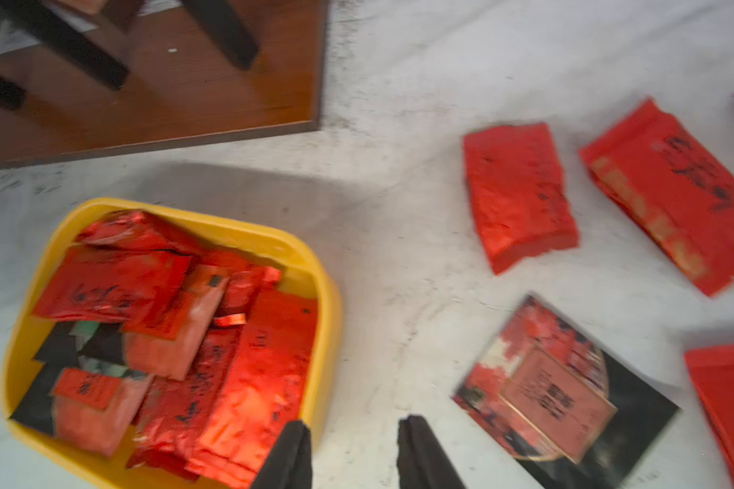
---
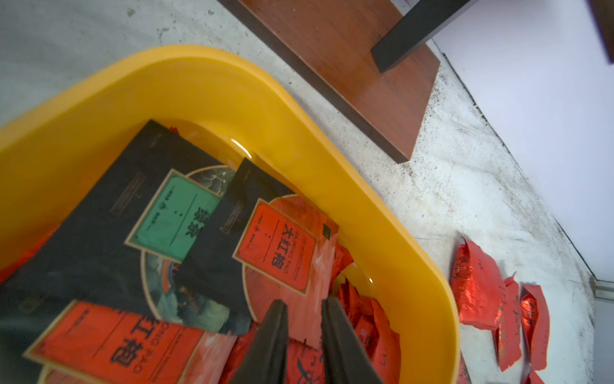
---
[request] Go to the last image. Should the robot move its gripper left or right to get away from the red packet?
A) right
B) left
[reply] B
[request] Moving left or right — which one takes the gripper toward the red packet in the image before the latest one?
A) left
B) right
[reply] B
